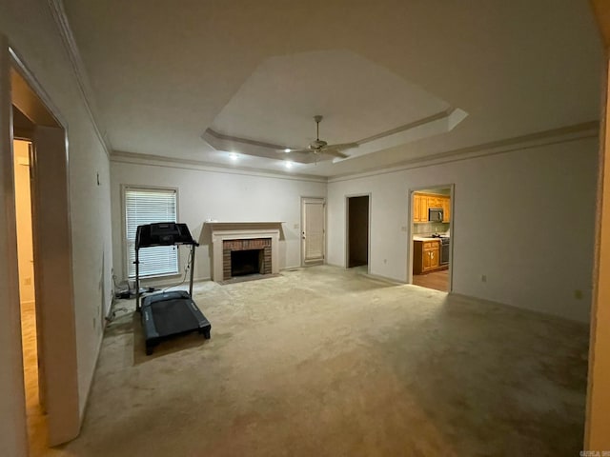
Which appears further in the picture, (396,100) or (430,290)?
(430,290)

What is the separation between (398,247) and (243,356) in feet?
13.6

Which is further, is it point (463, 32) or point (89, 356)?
point (89, 356)

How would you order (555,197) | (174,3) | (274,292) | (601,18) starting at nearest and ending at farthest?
(601,18)
(174,3)
(555,197)
(274,292)

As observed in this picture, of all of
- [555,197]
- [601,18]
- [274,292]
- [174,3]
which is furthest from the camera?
[274,292]

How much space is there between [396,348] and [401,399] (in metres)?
0.82

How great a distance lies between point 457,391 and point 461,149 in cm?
383

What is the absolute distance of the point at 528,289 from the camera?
12.9ft

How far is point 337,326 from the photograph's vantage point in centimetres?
345

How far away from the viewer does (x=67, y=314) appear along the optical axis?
5.56 ft

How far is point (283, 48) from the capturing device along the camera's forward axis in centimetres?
192

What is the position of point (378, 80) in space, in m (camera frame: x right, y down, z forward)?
(0.75, -1.50, 2.66)

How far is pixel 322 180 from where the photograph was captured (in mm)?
7641

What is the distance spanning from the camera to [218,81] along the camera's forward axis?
2.39m

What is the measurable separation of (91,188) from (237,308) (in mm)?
2447

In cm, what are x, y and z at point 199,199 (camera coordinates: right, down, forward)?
(-230, -63, 573)

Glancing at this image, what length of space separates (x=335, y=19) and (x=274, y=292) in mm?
4220

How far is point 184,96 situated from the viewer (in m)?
2.69

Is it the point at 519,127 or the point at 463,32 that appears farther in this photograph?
the point at 519,127

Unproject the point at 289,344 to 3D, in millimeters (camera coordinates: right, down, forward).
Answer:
(-178, 1308, 2969)

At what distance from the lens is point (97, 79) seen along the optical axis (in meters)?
2.37

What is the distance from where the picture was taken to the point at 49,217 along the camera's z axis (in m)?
1.64

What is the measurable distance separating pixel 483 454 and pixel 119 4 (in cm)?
349
